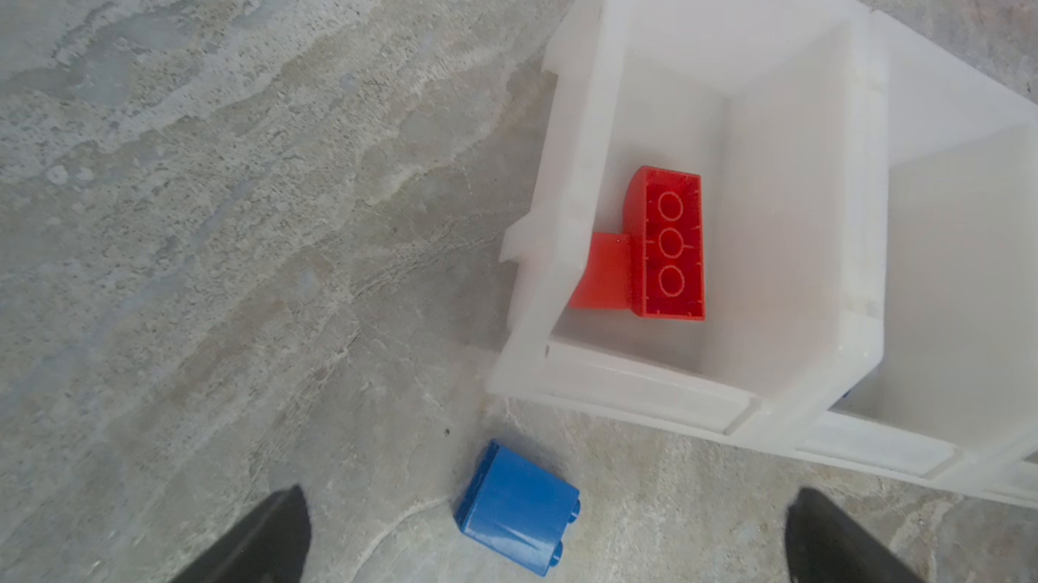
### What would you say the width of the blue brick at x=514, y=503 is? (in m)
Just about 0.041 m.

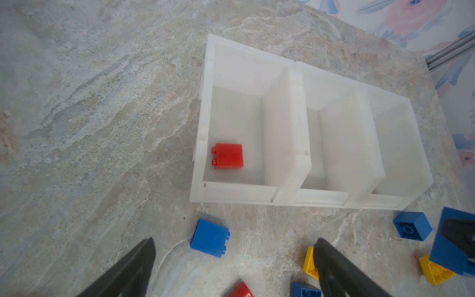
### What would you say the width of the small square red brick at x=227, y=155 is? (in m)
Just about 0.039 m.

